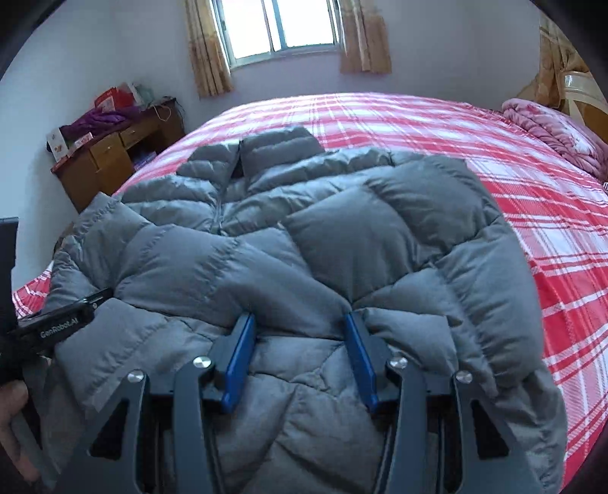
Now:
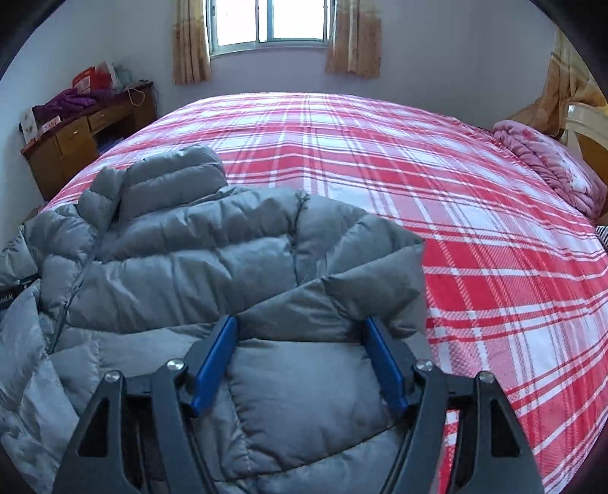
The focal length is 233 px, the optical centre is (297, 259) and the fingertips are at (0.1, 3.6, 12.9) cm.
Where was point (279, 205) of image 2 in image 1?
[378, 153]
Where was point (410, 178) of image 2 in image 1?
[444, 147]
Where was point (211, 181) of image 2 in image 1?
[316, 147]
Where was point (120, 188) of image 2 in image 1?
[235, 154]
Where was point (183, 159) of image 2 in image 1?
[292, 133]
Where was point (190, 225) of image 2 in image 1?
[325, 163]
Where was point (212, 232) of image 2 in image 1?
[343, 166]
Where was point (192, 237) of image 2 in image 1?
[328, 169]
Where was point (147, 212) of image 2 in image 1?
[274, 165]
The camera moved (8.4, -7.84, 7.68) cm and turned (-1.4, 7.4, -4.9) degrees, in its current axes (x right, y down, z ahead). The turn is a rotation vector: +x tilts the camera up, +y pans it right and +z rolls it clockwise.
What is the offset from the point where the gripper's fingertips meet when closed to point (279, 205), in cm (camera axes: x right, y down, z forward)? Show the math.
Match in image 1: (378, 153)
Lens distortion: too large to triangulate
Depth by eye ≈ 15.3 cm
Right of the camera ≈ -1.2 cm
Down from the camera ≈ -3.7 cm
Offset = (right, down, depth) - fingertips = (-1.2, -3.7, 15.3) - (0.1, 3.6, 12.9) = (-1.3, -7.3, 2.4) cm
If I closed now, would that point be between the fingertips? no
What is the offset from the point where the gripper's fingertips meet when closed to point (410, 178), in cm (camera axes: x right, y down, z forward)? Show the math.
Match in image 1: (444, 147)
Lens distortion: too large to triangulate
Depth by eye ≈ 26.2 cm
Right of the camera ≈ 14.6 cm
Down from the camera ≈ -10.4 cm
Offset = (right, down, depth) - fingertips = (14.6, -10.4, 26.2) - (0.1, 3.6, 12.9) = (14.5, -14.0, 13.3) cm
If I closed now, would that point be between the fingertips? no
